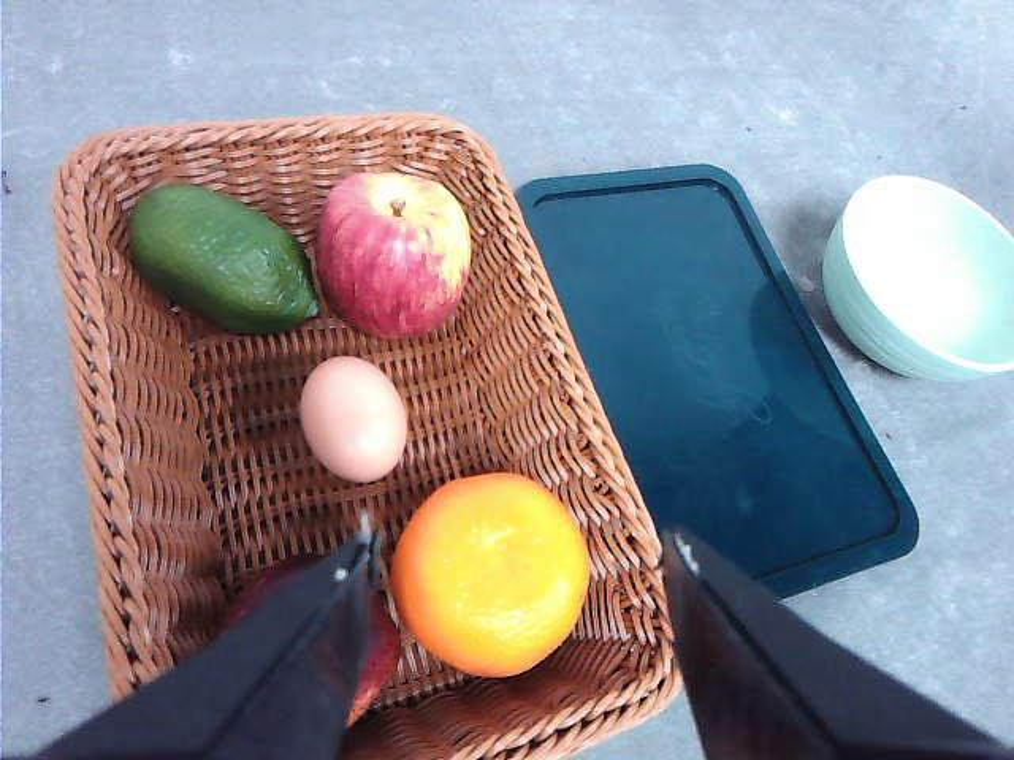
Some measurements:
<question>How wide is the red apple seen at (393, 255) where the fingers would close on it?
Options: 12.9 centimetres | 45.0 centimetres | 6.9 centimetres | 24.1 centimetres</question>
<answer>6.9 centimetres</answer>
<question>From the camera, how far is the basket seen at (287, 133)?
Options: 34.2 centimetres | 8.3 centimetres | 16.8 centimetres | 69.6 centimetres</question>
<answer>34.2 centimetres</answer>
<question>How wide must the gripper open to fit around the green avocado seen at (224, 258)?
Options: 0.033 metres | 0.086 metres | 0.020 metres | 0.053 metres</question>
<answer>0.053 metres</answer>
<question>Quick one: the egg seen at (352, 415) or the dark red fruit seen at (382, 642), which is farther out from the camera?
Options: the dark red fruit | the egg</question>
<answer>the egg</answer>
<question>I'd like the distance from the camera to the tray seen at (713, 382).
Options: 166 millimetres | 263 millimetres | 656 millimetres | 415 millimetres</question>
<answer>415 millimetres</answer>
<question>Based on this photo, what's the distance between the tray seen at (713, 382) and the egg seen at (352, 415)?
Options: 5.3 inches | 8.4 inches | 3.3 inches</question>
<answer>8.4 inches</answer>
